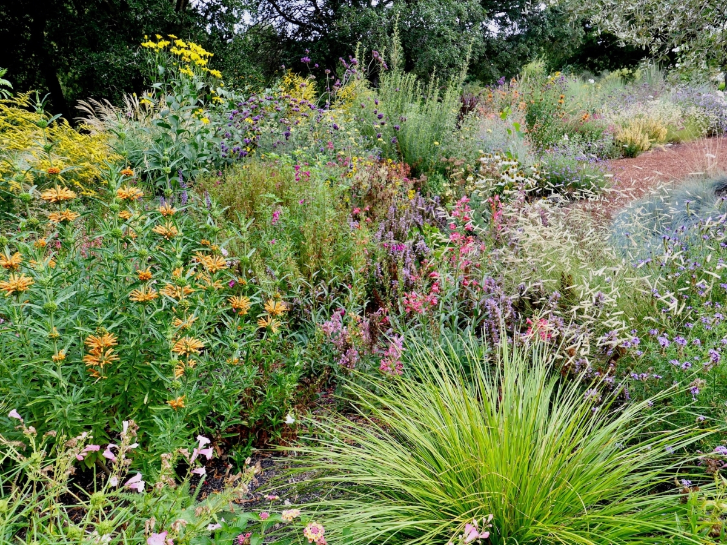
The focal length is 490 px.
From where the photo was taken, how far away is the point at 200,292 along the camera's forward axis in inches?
74.5

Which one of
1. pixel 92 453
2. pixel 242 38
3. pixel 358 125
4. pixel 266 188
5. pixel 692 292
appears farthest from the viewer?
pixel 242 38

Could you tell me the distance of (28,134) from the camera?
5.15 m

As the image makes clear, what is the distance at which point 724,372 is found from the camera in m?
1.93

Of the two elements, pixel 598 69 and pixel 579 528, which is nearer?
pixel 579 528

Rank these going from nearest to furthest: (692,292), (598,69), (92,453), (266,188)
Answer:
1. (92,453)
2. (692,292)
3. (266,188)
4. (598,69)

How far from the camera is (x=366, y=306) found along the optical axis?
3.27 m

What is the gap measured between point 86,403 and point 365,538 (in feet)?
3.47

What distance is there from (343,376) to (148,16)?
45.6 feet

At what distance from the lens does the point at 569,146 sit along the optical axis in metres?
7.21

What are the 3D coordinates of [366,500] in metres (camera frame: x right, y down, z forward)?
(0.01, 0.83, 1.78)

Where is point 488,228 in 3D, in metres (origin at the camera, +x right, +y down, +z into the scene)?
(0.99, -0.35, 3.87)

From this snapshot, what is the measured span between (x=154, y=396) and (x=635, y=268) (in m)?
2.77

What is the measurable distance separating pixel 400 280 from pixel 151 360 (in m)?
1.47

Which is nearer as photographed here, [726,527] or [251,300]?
[726,527]

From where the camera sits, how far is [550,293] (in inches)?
116

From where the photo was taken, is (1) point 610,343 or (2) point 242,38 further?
(2) point 242,38

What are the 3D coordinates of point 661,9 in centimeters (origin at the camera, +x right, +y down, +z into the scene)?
(337, -297, 555)

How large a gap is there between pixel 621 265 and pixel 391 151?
369 centimetres

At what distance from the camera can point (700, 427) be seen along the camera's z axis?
1.96m

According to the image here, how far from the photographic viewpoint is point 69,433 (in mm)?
1634

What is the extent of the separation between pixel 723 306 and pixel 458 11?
635 inches

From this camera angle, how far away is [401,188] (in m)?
4.93
